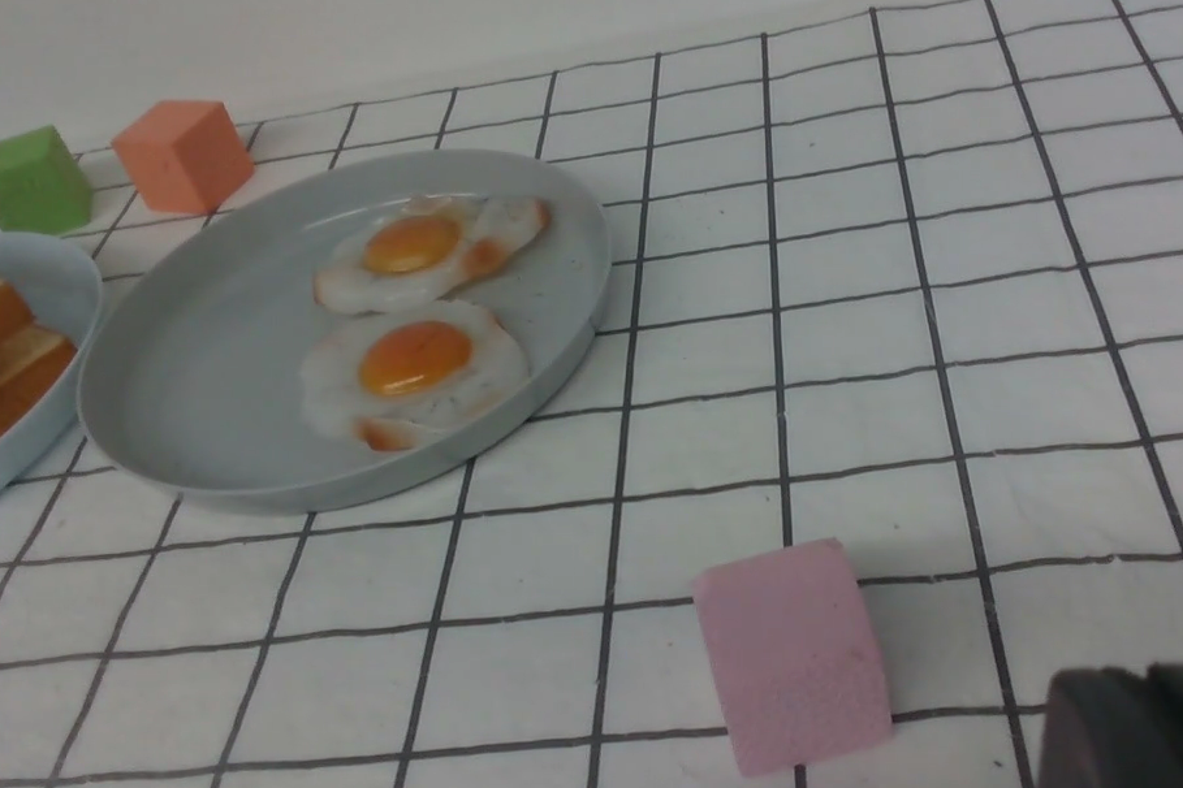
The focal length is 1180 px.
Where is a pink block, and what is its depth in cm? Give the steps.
Position in the image: (777, 602)
Edge pixels: (768, 554), (821, 758)
Size in pixels = √((821 - 768)² + (758 - 554)²) = 211 px
True size ≈ 4.7 cm
Distance = focal length · true size / size in pixels = 1180 · 4.7 / 211 = 26.3 cm
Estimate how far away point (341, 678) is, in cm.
31.3
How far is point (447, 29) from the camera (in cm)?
55.6
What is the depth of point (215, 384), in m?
0.418
